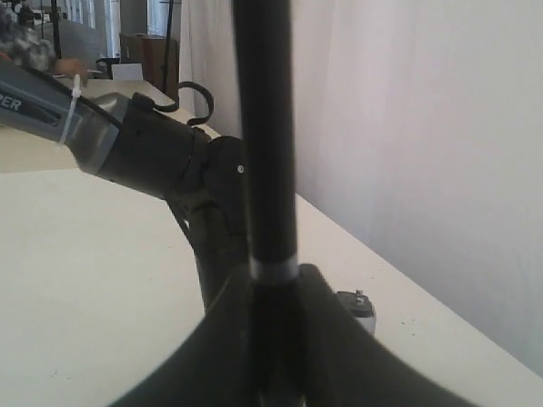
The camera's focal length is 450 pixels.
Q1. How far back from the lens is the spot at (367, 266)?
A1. 26.7 inches

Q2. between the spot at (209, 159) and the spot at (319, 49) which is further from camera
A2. the spot at (319, 49)

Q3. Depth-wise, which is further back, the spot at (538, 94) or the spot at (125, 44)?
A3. the spot at (125, 44)

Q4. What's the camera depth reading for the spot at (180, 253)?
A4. 26.2 inches

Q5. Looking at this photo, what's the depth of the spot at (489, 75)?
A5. 24.2 inches

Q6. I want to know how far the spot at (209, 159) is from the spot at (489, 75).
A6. 18.6 inches

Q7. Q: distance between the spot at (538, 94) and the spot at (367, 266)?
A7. 12.6 inches

